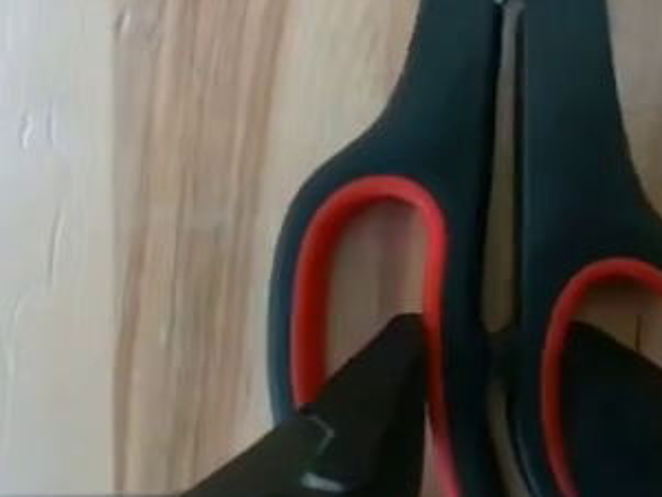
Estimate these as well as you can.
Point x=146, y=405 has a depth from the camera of 0.11 m.
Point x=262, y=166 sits 0.10 m from the camera.
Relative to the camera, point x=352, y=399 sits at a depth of 0.08 m.
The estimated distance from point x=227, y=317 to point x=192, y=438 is 0.02 m.
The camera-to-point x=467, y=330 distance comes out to 0.09 m.
